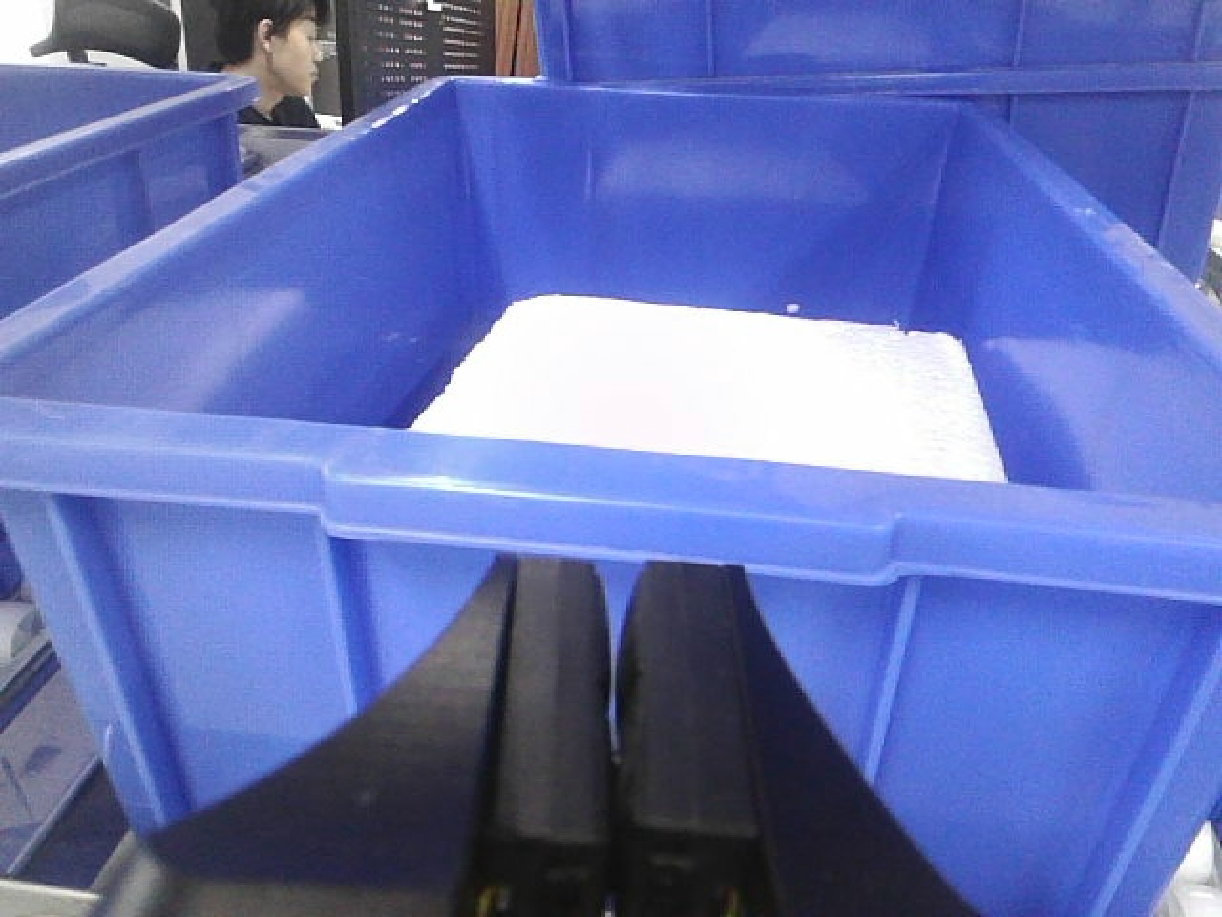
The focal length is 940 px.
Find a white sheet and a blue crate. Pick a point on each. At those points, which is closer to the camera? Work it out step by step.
White sheet: at (728, 394), depth ≈ 44.2 cm
Blue crate: at (650, 499), depth ≈ 18.6 cm
Compare the depths: 18.6 < 44.2
Closer: blue crate
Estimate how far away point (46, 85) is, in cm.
62.9
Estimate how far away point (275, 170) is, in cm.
41.6
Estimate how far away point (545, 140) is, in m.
0.64
